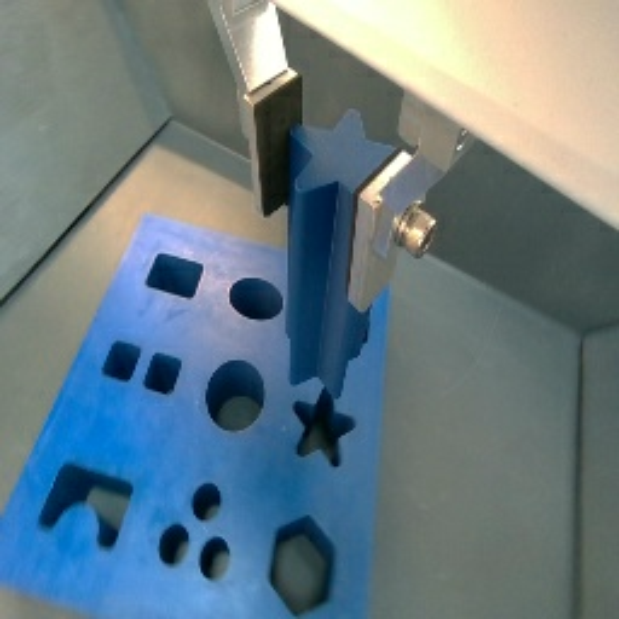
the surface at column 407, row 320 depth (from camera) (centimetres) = 37.7
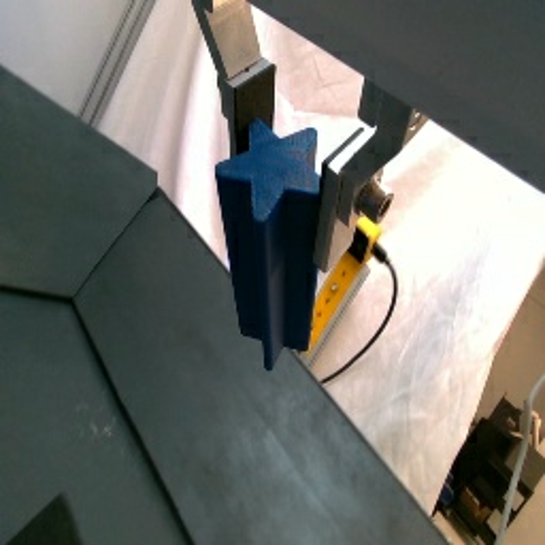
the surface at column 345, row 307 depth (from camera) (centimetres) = 52.1
